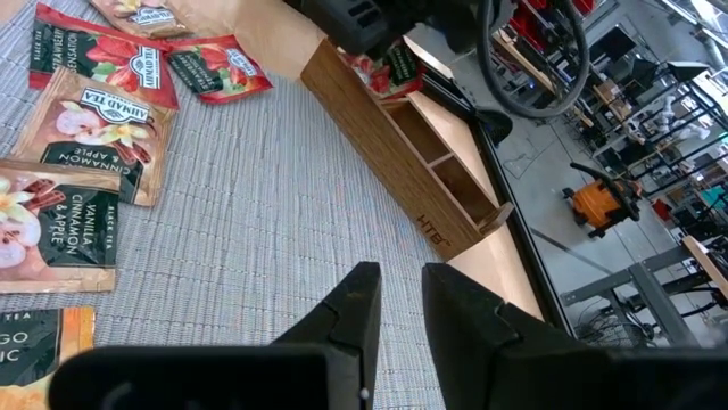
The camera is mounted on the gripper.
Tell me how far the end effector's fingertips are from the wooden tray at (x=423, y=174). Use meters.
Approx. 0.237 meters
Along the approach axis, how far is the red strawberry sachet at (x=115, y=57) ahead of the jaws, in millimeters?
Approx. 164 millimeters
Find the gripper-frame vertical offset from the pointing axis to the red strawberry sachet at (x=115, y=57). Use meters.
Up 0.064 meters
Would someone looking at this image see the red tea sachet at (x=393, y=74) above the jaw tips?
Yes
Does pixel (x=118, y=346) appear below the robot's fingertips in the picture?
Yes
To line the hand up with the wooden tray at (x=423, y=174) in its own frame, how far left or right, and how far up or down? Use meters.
Right 0.041 meters, down 0.036 meters
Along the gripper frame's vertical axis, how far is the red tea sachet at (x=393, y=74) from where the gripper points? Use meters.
Up 0.050 meters
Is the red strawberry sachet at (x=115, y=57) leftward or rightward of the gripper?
Left
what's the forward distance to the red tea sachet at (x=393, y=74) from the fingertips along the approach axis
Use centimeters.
Approx. 30.3 centimeters
